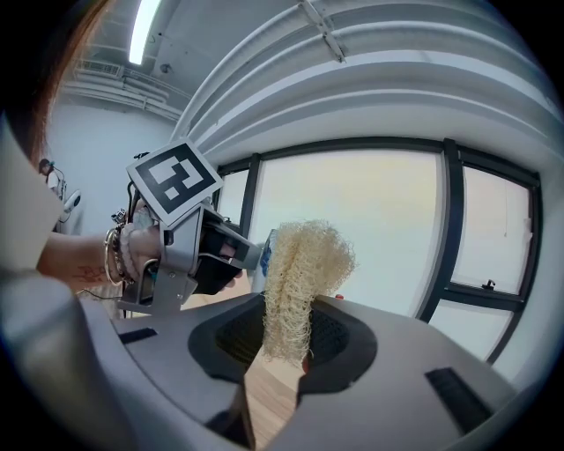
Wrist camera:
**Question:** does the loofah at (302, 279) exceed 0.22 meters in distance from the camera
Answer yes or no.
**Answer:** no

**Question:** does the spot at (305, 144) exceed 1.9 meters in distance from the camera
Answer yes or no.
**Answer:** no

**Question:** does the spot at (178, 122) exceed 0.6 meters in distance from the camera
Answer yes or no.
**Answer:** yes

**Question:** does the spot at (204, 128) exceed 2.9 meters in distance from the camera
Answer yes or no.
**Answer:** no

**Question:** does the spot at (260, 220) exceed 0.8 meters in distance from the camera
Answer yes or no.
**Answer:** yes

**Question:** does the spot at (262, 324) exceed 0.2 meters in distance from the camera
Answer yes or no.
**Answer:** no

